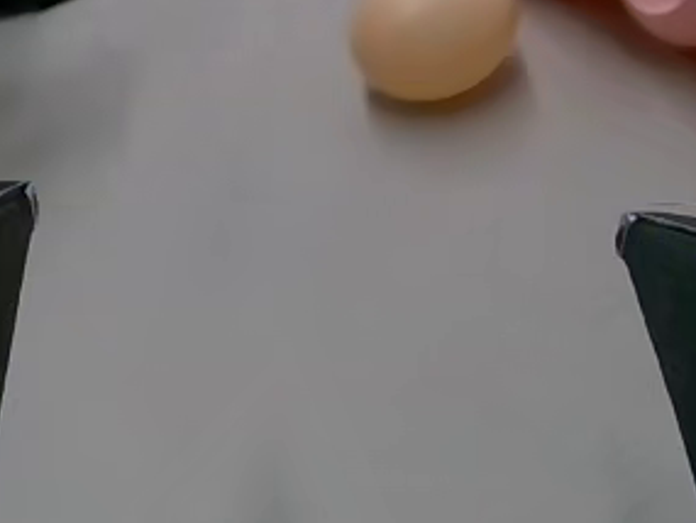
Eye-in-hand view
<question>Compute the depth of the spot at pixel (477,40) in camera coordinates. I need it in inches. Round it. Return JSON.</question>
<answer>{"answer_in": 10}</answer>
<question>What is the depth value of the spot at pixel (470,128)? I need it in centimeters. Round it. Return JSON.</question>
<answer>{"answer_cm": 27}</answer>
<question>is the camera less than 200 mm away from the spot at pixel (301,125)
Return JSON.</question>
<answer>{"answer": false}</answer>
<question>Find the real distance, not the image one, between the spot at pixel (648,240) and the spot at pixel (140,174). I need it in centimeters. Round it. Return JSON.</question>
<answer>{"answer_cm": 19}</answer>
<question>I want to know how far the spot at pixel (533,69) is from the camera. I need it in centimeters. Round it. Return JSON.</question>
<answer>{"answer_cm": 28}</answer>
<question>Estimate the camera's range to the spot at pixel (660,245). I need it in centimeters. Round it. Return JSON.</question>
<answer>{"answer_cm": 10}</answer>
